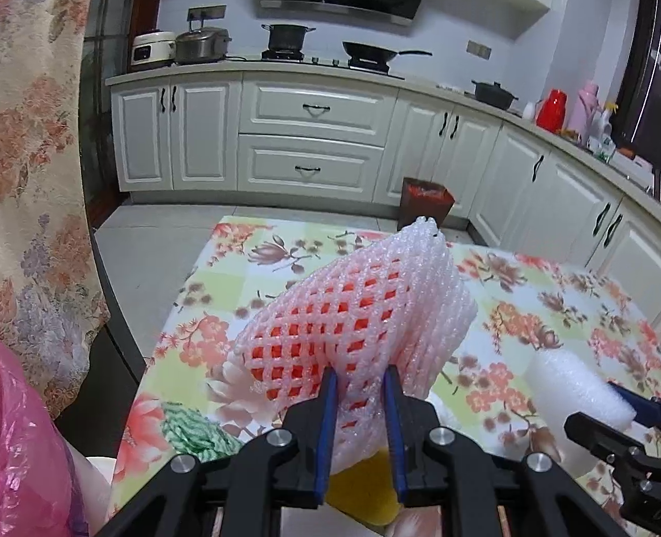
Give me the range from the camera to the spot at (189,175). 1.55 m
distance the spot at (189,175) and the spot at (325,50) 1.07 m
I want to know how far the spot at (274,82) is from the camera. 1.30 m
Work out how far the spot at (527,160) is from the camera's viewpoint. 1.20 m
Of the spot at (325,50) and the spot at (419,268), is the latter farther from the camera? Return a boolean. false
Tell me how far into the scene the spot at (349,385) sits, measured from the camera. 0.11 m
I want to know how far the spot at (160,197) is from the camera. 1.63 m
